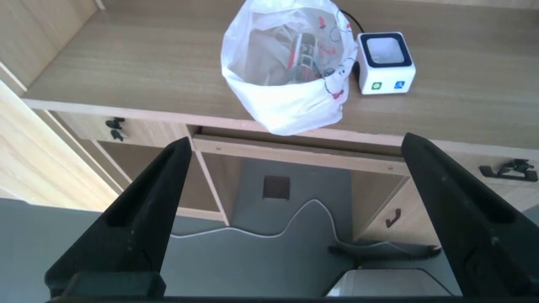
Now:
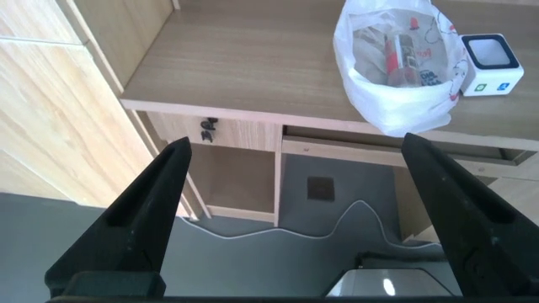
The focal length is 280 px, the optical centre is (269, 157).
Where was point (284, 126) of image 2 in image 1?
[189, 125]
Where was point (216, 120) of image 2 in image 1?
[123, 120]
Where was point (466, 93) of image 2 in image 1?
[364, 92]
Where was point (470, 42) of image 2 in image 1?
[368, 40]
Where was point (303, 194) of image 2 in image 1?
[258, 193]
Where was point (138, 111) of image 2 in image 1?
[50, 111]
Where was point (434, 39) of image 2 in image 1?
[337, 37]
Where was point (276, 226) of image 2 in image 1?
[228, 225]
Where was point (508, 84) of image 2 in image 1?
[403, 82]
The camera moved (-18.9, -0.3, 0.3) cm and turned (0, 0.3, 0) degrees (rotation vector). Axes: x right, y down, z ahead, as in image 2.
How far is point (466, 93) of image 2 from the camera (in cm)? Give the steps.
Same point in image 1: (364, 92)
Lens distortion: small
Corrected for the turn = (364, 92) rotated by (0, -0.3, 0) degrees = (362, 92)
Shift in x = 362 - 466 = -104 px
Pixels from centre = 362 - 269 = 93 px
Depth = (focal length × move right - pixels from centre × move ahead) / shift = (280 × (-18.9) - 93 × 0.3) / (-104) = (-5292 - 27.9) / (-104) = -5319.9 / (-104) = 51.2 cm
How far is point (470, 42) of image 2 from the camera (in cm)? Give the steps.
Same point in image 1: (368, 40)
Lens distortion: small
Corrected for the turn = (368, 40) rotated by (0, -0.3, 0) degrees = (366, 40)
Shift in x = 366 - 470 = -104 px
Pixels from centre = 366 - 269 = 97 px
Depth = (focal length × move right - pixels from centre × move ahead) / shift = (280 × (-18.9) - 97 × 0.3) / (-104) = (-5292 - 29.1) / (-104) = -5321.1 / (-104) = 51.2 cm
